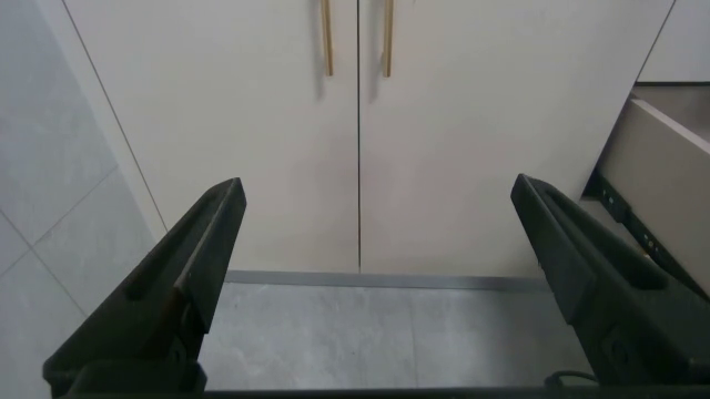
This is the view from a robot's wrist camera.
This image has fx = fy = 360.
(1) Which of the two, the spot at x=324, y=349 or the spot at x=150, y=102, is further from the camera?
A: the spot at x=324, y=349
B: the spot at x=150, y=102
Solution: A
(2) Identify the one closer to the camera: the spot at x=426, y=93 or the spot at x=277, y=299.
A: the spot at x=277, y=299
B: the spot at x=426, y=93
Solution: B
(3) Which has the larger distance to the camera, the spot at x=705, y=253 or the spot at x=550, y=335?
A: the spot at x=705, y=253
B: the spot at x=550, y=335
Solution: B
